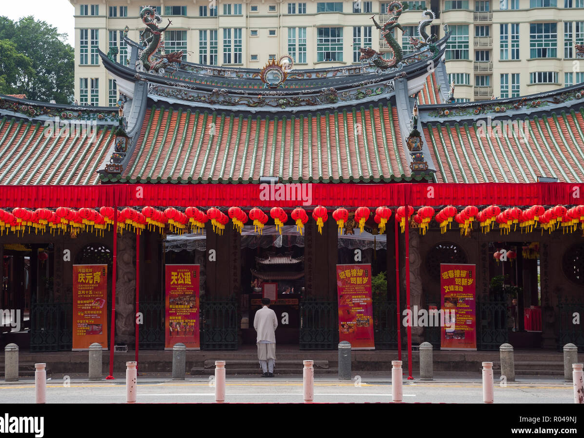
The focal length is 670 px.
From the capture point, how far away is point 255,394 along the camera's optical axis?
13707 mm

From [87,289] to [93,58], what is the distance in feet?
159

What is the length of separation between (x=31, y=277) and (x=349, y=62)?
44.6 meters

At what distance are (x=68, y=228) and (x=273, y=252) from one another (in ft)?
24.9

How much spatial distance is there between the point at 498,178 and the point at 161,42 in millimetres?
11849

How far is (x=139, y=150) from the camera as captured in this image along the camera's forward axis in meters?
19.4

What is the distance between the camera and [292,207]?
16859 millimetres

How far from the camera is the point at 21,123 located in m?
21.0

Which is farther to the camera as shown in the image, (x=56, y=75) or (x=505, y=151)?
(x=56, y=75)

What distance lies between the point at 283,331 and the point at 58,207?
8182 millimetres

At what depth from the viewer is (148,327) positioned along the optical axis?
18541mm

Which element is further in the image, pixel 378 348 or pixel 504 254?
pixel 504 254

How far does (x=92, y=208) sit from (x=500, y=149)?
1178cm

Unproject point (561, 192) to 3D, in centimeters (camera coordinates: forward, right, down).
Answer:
(1639, 660, -65)

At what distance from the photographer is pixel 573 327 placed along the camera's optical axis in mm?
18261

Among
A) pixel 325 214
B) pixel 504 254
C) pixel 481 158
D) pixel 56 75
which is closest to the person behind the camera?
pixel 325 214

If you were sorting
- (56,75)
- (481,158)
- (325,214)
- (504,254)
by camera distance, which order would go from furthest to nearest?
(56,75), (504,254), (481,158), (325,214)

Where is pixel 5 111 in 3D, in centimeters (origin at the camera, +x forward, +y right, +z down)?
(2095, -905, -339)

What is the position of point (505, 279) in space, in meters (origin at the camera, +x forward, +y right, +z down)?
(27.02, 8.63, 2.43)

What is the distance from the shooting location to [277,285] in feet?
76.5

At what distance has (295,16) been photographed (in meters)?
62.8

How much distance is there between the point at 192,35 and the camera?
2491 inches

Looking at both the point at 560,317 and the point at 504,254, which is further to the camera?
the point at 504,254
